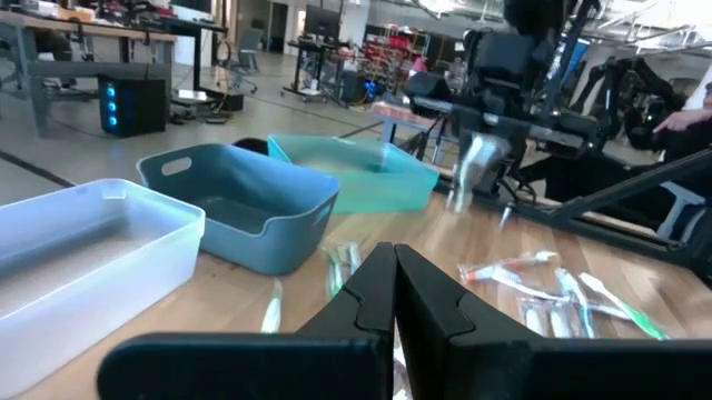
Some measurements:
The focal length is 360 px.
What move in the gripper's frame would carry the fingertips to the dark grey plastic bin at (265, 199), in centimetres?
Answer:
left: 14.0, down: 11.0 and forward: 37.2
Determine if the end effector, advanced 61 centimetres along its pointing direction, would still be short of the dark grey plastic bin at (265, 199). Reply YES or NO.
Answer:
NO
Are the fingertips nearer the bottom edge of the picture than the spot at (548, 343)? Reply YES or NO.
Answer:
NO
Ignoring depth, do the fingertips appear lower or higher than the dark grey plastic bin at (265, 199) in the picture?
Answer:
lower
